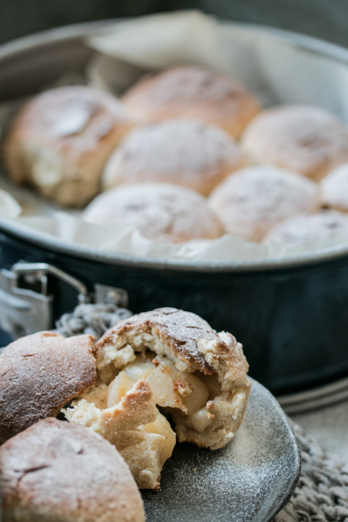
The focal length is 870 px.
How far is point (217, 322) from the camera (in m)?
0.515
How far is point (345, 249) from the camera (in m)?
0.507
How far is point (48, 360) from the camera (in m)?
0.376
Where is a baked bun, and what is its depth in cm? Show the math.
Pixel: (180, 370)
Edge pixels: (116, 325), (241, 416)
Size in the image = sqrt((241 - 116)^2 + (416 - 325)^2) = 155 px
Physical size ≈ 6.8 cm
Depth = focal length * physical size / size in the image = 870 * 6.8 / 155 = 38.2 cm
